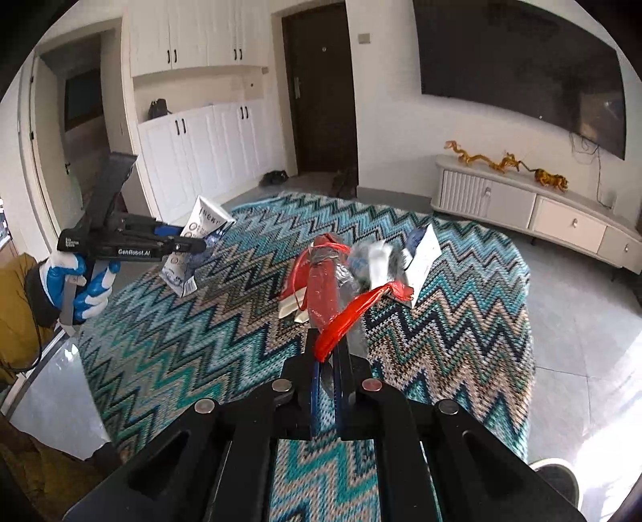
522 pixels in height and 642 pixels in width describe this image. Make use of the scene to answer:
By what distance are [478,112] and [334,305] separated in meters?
1.618

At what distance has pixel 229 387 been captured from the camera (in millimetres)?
208

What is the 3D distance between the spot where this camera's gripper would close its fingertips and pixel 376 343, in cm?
12.6

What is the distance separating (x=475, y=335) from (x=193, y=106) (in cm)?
244.3

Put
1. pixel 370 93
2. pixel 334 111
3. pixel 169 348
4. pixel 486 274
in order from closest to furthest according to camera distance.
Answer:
pixel 169 348 < pixel 486 274 < pixel 370 93 < pixel 334 111

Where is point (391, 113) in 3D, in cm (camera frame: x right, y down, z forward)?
(43.3, -105.1, 134.1)

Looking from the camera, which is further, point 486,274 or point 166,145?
point 166,145

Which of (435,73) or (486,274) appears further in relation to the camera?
(435,73)

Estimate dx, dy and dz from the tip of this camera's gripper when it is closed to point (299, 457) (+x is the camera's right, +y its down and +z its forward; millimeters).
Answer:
(-22, 107, 25)

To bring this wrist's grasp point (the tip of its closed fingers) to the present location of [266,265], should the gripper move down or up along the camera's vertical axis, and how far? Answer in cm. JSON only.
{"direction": "up", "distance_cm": 4.9}

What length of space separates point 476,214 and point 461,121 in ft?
1.933

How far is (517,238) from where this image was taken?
123.8 centimetres

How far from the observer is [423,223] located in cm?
43.2

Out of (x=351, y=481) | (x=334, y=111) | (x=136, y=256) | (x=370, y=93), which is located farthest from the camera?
(x=334, y=111)

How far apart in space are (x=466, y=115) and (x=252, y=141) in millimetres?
1902

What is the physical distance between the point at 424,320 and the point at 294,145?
2.691 metres

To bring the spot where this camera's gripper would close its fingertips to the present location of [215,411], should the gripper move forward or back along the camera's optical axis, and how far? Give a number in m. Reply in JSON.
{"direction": "back", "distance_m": 0.065}

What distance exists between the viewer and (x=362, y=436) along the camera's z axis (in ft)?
0.229

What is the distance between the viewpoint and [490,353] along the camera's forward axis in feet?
0.677

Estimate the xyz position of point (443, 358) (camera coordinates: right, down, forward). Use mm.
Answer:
(116, 83, 214)

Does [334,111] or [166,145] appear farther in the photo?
[334,111]

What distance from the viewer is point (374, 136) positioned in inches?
59.54

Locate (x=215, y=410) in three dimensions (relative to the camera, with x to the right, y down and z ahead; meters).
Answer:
(-0.035, 0.044, 0.064)

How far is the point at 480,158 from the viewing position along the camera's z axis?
3.796ft

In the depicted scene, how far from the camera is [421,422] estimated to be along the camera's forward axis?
2.59 inches

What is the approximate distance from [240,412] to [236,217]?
510 mm

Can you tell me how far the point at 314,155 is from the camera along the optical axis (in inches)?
96.70
